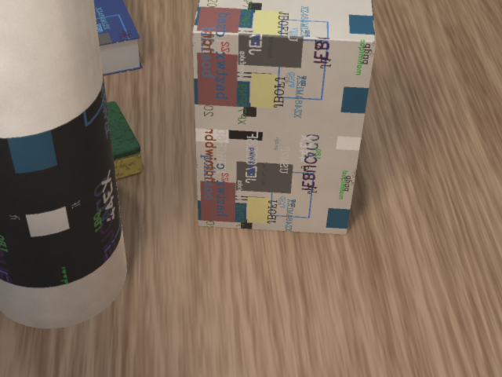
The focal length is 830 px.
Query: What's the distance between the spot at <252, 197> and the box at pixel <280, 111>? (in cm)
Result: About 7.6 centimeters
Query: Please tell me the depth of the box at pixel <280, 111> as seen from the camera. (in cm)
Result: About 49.7 centimeters
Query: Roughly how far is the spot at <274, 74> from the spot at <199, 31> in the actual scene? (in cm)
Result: About 5.0 centimeters
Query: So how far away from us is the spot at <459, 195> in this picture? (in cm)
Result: About 60.1 centimeters
